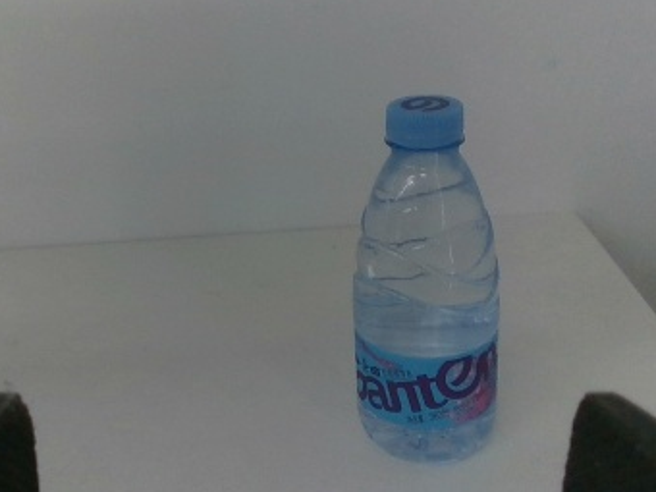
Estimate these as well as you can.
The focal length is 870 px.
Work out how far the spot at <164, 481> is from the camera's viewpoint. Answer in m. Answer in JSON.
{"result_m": 0.409}

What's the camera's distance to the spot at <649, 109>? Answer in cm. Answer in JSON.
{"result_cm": 64.0}

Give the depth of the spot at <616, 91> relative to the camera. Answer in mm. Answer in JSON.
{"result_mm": 634}

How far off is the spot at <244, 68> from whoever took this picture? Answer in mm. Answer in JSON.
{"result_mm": 609}

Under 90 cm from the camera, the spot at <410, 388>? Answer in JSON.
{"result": true}

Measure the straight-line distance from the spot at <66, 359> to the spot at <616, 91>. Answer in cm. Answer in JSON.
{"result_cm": 41.7}

